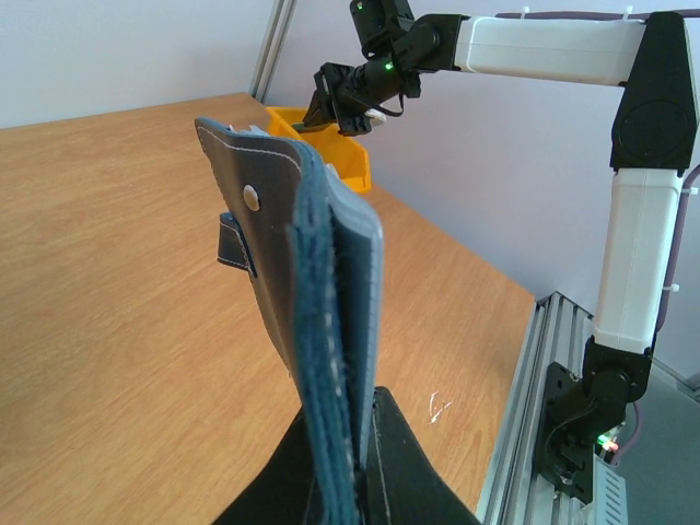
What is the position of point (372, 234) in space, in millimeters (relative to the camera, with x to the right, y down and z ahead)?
(4, -4, 68)

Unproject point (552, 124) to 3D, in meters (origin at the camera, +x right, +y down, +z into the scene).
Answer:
(0.333, -0.218, 0.687)

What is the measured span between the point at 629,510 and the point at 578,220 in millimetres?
436

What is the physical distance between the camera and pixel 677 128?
372mm

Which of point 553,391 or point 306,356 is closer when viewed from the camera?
point 306,356

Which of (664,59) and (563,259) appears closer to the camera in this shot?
(664,59)

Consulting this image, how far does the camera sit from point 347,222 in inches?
2.74

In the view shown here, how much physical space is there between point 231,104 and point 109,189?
371mm

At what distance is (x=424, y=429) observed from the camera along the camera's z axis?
0.461 m

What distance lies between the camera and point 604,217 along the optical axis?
710mm

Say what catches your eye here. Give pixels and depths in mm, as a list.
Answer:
- card holder (312, 284): 69 mm

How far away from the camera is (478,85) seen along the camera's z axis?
714 mm

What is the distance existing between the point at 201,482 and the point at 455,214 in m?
0.640

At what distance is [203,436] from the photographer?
36.3cm

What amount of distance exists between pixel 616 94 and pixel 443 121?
10.40 inches

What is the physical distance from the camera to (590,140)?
673mm

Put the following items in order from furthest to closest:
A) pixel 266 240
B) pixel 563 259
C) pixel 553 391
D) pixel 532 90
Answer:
pixel 563 259, pixel 532 90, pixel 553 391, pixel 266 240

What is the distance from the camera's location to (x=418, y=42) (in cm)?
48.8
